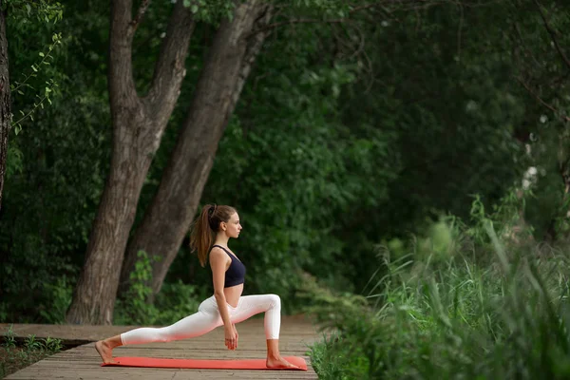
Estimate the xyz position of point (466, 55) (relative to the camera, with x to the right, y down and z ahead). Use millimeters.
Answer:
(3049, -2253, 27542)

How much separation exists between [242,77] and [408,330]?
1304cm

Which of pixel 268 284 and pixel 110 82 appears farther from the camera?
pixel 268 284

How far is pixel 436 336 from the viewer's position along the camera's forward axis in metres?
8.98

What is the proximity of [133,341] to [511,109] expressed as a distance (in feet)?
64.3

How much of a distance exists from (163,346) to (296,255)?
1308 cm

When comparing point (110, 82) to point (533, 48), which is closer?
point (110, 82)

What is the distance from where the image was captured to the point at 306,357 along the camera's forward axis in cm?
1240

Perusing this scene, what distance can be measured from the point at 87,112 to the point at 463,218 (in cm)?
1114

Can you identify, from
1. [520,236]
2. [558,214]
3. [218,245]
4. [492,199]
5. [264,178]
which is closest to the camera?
[218,245]

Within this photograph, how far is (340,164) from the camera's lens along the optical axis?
26266 mm

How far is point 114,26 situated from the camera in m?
18.4

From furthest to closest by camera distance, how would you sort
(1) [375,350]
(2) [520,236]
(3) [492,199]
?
1. (3) [492,199]
2. (2) [520,236]
3. (1) [375,350]

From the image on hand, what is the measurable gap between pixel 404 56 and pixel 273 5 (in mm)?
10891

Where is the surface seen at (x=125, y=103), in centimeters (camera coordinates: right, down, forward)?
(-181, -99, 1867)

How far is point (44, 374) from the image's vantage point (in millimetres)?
9921

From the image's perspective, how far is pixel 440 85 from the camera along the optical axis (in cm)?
3083

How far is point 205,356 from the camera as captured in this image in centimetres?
1256

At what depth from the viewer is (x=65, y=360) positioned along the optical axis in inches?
448

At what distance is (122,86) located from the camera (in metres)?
18.6

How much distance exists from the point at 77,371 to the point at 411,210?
2286 centimetres

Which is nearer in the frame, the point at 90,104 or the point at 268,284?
the point at 90,104

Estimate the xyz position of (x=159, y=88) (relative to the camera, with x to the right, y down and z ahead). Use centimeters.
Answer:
(-147, -118, 1917)
